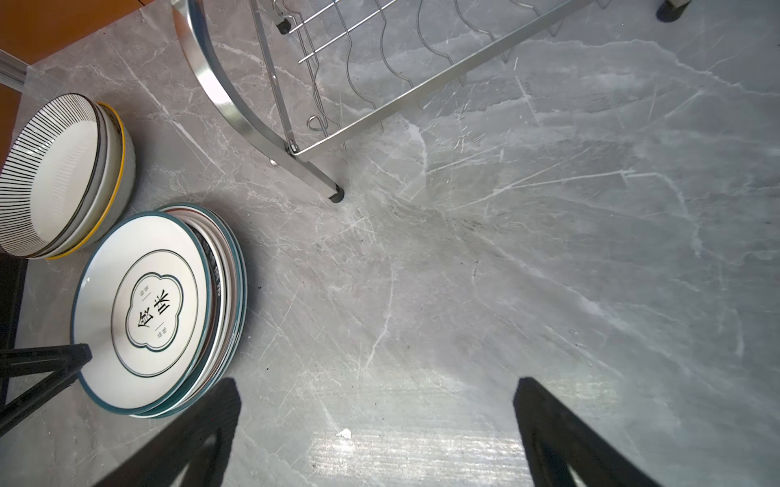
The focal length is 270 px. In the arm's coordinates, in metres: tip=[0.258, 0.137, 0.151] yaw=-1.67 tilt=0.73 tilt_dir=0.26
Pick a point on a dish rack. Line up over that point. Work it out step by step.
Dish rack: pixel (291, 156)
Where the gripper would land: (435, 340)
Gap right in the image ≈ -0.089 m
Gap up in the image ≈ 0.127 m
Image right, in the arm's axes = (cos(yaw), sin(yaw)) = (cos(-1.67), sin(-1.67)) = (-0.099, -0.995)
Image up, in the arm's axes = (-sin(yaw), cos(yaw)) = (0.995, -0.099)
Move = gap right × image right + gap up × image up = -0.089 × (-0.099, -0.995) + 0.127 × (0.995, -0.099) = (0.135, 0.076) m
Target = tip + move = (0.258, 0.137) + (0.135, 0.076) = (0.393, 0.213) m
Distance to move = √(0.135² + 0.076²) = 0.155 m
Lined up already (within 0.02 m)? 0.155 ≥ 0.02, so no
